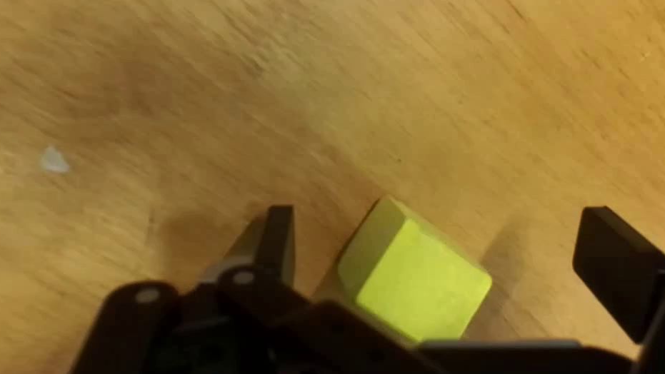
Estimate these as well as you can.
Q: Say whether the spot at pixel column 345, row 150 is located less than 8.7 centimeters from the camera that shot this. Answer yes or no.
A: no
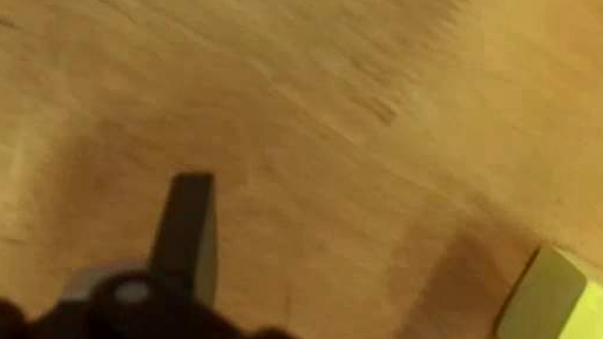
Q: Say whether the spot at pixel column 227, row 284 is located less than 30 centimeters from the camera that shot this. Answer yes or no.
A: yes
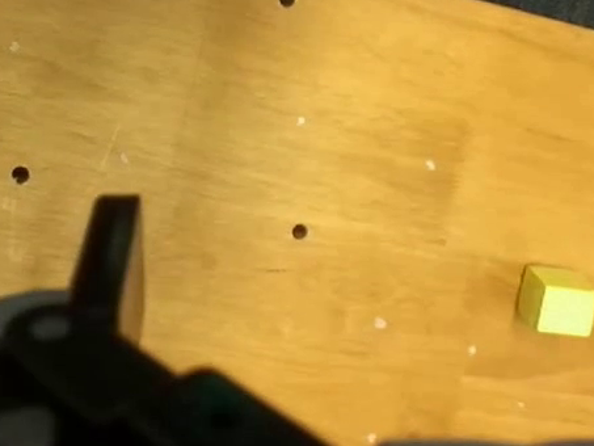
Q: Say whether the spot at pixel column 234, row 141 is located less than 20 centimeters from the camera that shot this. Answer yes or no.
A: no
